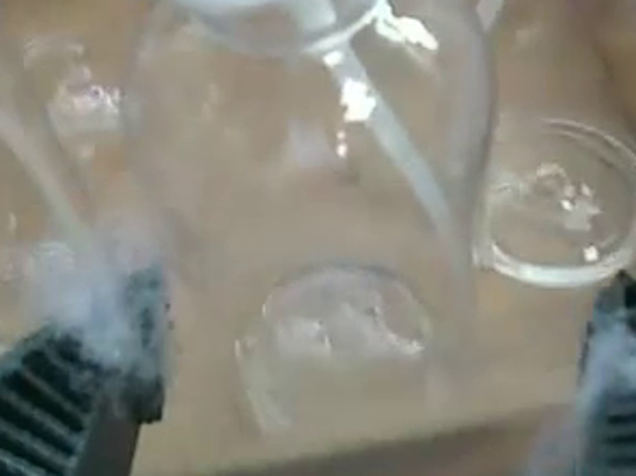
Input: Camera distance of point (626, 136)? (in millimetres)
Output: roughly 191 mm
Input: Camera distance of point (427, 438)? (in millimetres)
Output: roughly 136 mm
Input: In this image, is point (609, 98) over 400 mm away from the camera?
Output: no
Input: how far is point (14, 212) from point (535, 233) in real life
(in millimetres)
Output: roughly 103 mm
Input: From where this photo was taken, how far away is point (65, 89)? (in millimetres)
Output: roughly 211 mm
